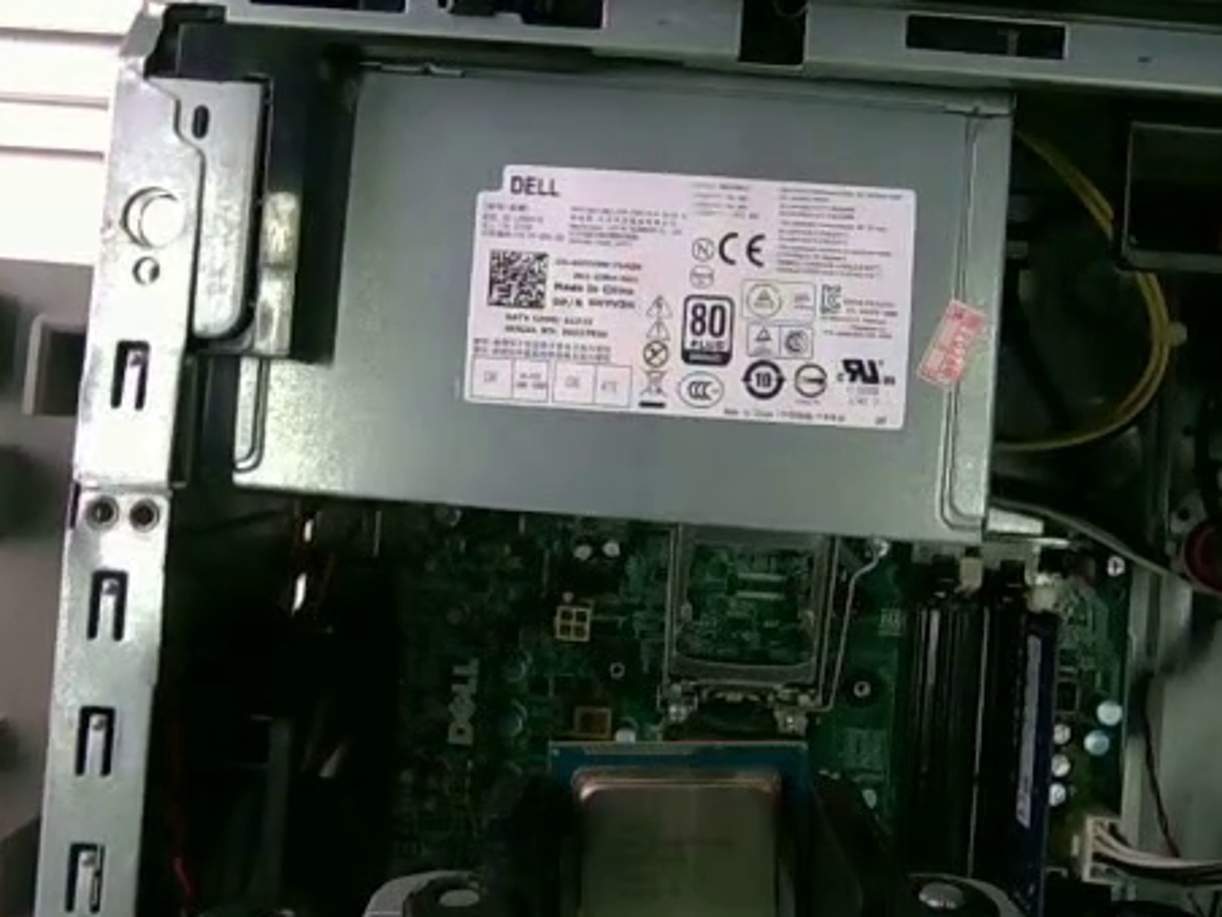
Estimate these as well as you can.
Question: Set the gripper width for the grey PSU at (x=647, y=298): how wide is it?
Answer: roughly 10.6cm

Question: How far back from the lens is the cpu at (x=679, y=880)?
Answer: roughly 15.0cm

Question: What's the distance to the grey PSU at (x=647, y=298) from the camera position?
Answer: roughly 18.9cm

